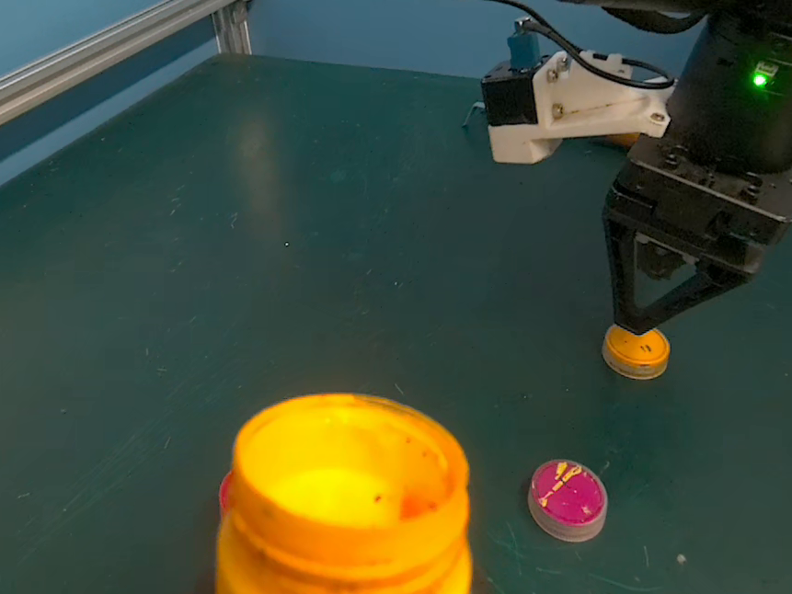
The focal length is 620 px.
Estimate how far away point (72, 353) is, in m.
0.39
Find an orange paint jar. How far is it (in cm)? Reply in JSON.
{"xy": [343, 538], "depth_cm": 6.1}
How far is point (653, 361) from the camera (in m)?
0.33
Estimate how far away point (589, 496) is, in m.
0.28
